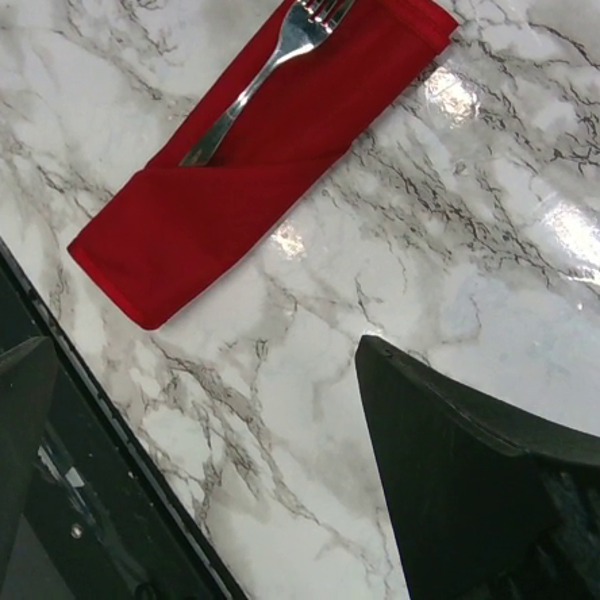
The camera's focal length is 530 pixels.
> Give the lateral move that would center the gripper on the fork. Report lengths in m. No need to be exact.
It's 0.05 metres right.
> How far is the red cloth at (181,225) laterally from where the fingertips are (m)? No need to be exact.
Should be 0.02 metres left.
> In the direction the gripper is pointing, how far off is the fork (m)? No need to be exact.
It's 0.18 metres.
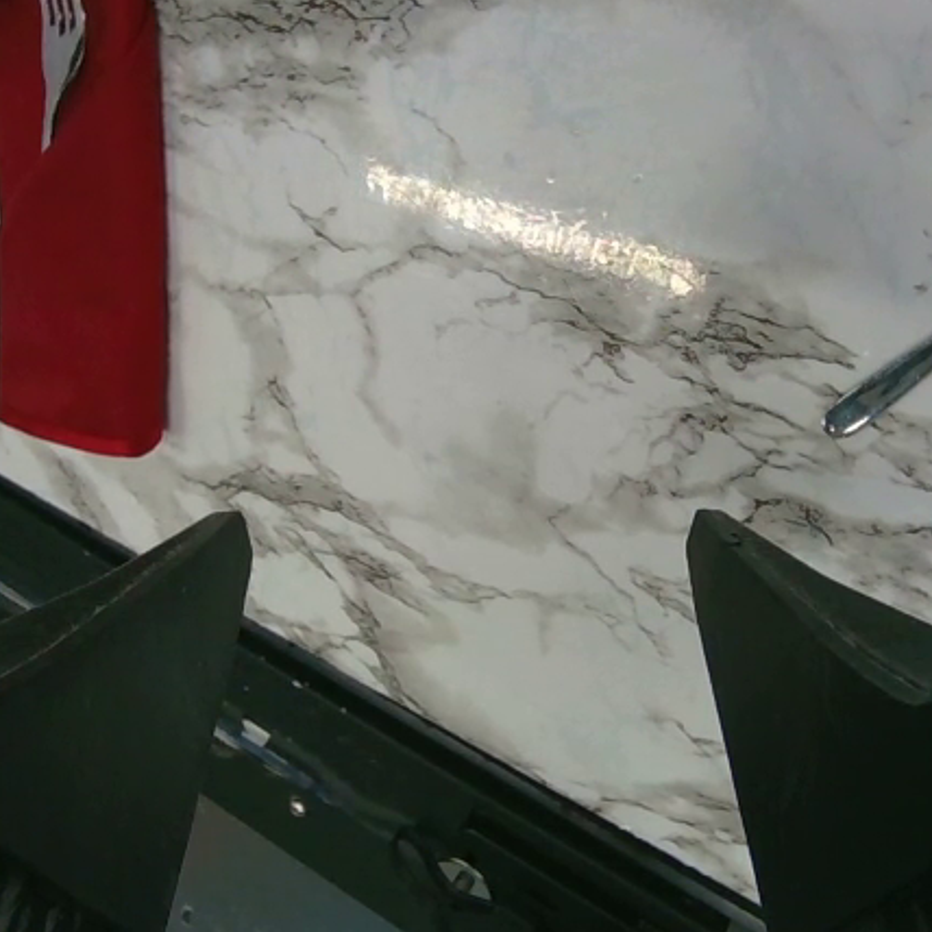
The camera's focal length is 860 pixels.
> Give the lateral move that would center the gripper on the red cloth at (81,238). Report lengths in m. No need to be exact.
It's 0.15 metres left.
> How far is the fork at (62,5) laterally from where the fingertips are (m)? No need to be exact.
Should be 0.14 metres left.
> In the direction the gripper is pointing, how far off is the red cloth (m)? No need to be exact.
It's 0.17 metres.
